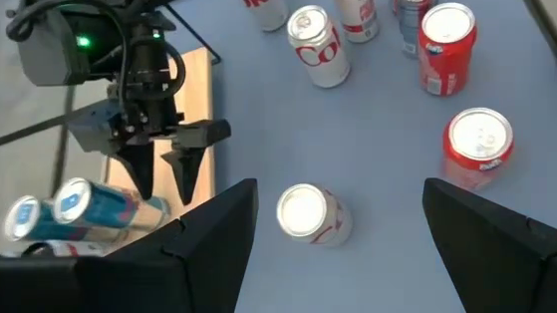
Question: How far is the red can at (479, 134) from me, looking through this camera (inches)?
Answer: around 11.9in

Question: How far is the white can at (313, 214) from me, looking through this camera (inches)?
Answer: around 12.5in

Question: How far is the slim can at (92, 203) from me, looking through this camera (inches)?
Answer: around 14.0in

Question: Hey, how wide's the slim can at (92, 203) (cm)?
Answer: around 4.6cm

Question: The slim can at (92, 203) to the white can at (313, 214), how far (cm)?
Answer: around 24.9cm

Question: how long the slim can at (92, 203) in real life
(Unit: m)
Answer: around 0.138m

